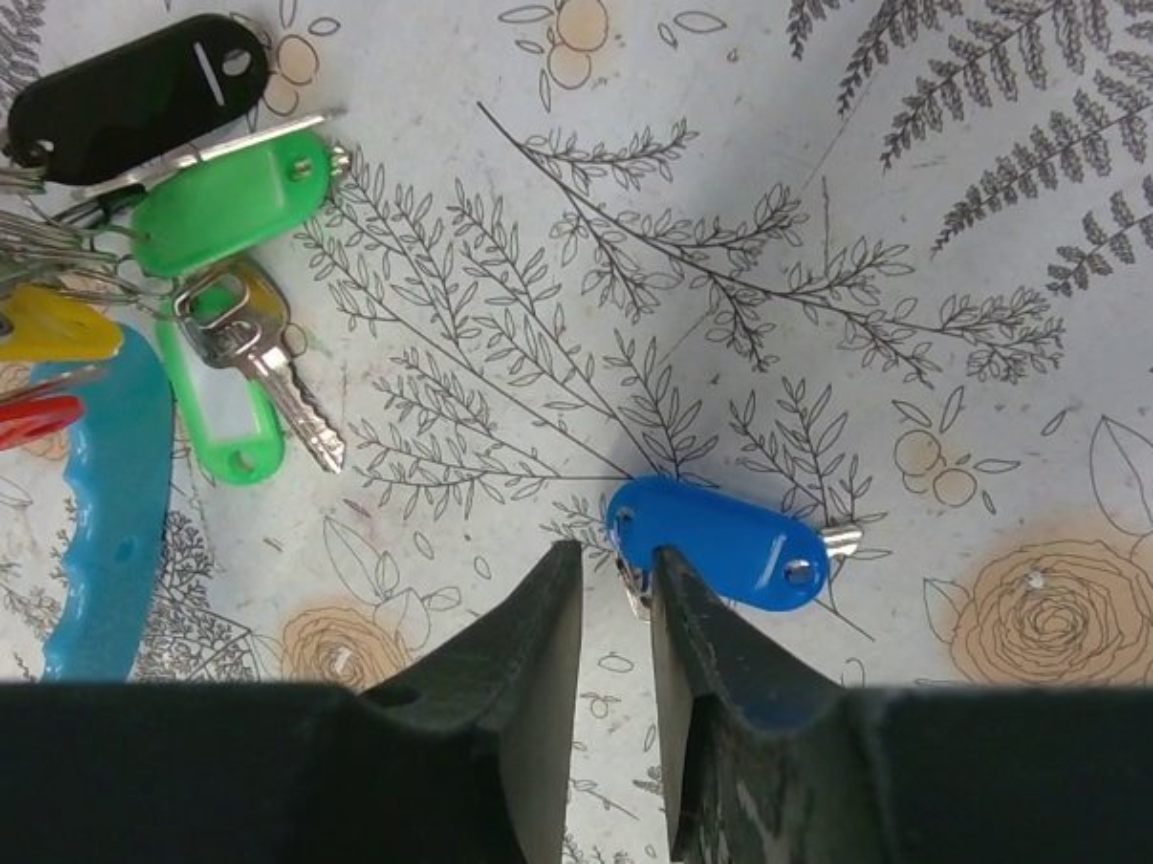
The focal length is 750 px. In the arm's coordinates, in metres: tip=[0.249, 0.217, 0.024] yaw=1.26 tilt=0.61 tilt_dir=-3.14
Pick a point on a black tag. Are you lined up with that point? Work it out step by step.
Black tag: at (134, 98)
Where the gripper would land if lowered straight down: (629, 535)
Gap right in the image ≈ -0.088 m
Gap up in the image ≈ 0.087 m
Image right, in the arm's axes = (cos(yaw), sin(yaw)) = (cos(1.26), sin(1.26)) = (0.306, 0.952)
Image up, in the arm's axes = (-sin(yaw), cos(yaw)) = (-0.952, 0.306)
Move = gap right × image right + gap up × image up = -0.088 × (0.306, 0.952) + 0.087 × (-0.952, 0.306) = (-0.110, -0.057) m
Target = tip + move = (0.249, 0.217) + (-0.110, -0.057) = (0.139, 0.160) m
Length of the move = √((-0.110)² + (-0.057)²) = 0.124 m
Lined up (within 0.02 m)? 0.124 ≥ 0.02, so no
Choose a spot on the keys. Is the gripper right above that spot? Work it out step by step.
Keys: at (725, 541)
Where the gripper would land if lowered straight down: (629, 535)
Gap right in the image ≈ 0.021 m
Gap up in the image ≈ 0.001 m
Image right, in the arm's axes = (cos(yaw), sin(yaw)) = (cos(1.26), sin(1.26)) = (0.306, 0.952)
Image up, in the arm's axes = (-sin(yaw), cos(yaw)) = (-0.952, 0.306)
Move = gap right × image right + gap up × image up = 0.021 × (0.306, 0.952) + 0.001 × (-0.952, 0.306) = (0.005, 0.020) m
Target = tip + move = (0.249, 0.217) + (0.005, 0.020) = (0.254, 0.237) m
Length of the move = √(0.005² + 0.020²) = 0.021 m
Lined up (within 0.02 m)? 0.021 ≥ 0.02, so no
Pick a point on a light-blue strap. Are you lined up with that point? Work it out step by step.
Light-blue strap: at (106, 518)
Where the gripper would land if lowered straight down: (629, 535)
Gap right in the image ≈ -0.122 m
Gap up in the image ≈ 0.001 m
Image right, in the arm's axes = (cos(yaw), sin(yaw)) = (cos(1.26), sin(1.26)) = (0.306, 0.952)
Image up, in the arm's axes = (-sin(yaw), cos(yaw)) = (-0.952, 0.306)
Move = gap right × image right + gap up × image up = -0.122 × (0.306, 0.952) + 0.001 × (-0.952, 0.306) = (-0.038, -0.116) m
Target = tip + move = (0.249, 0.217) + (-0.038, -0.116) = (0.211, 0.101) m
Length of the move = √((-0.038)² + (-0.116)²) = 0.122 m
Lined up (within 0.02 m)? 0.122 ≥ 0.02, so no
